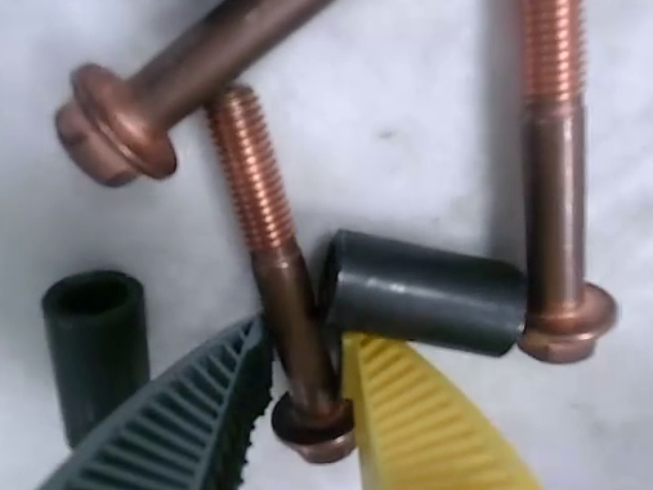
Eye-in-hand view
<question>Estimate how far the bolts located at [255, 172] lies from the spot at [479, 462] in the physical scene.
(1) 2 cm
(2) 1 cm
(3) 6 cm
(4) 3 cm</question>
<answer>3</answer>
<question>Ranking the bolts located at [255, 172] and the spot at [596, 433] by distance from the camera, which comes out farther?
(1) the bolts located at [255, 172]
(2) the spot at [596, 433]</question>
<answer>2</answer>
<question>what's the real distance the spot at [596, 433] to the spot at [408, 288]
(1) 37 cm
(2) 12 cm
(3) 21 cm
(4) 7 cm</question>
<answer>4</answer>
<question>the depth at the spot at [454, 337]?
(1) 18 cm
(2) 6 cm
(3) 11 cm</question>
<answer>3</answer>
